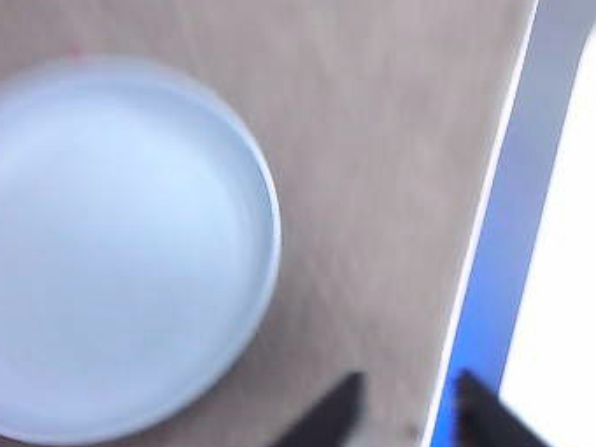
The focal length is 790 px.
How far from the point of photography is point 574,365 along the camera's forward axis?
39.9cm

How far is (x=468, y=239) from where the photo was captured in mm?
426

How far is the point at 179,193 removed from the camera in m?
0.452

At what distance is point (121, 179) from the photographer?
1.512 ft

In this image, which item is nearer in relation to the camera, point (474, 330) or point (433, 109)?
point (474, 330)

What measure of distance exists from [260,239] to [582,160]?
0.604 ft

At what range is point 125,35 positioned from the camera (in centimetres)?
50.0

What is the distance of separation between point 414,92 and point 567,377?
18.3cm

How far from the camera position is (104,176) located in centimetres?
46.3

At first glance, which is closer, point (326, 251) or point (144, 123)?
point (326, 251)

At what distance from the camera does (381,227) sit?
0.436m

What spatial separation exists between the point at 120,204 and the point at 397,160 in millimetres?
154

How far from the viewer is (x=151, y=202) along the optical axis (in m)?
0.454

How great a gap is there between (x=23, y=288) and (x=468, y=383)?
0.370 meters

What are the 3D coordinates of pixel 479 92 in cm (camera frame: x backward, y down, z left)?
(-45.3, -7.7, -10.5)

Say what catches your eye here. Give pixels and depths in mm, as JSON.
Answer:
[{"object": "blue plate", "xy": [83, 274], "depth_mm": 447}]

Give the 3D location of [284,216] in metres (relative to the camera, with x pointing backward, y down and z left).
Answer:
(-0.447, -0.004, 0.007)

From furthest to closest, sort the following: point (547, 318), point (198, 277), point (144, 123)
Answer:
point (144, 123)
point (198, 277)
point (547, 318)
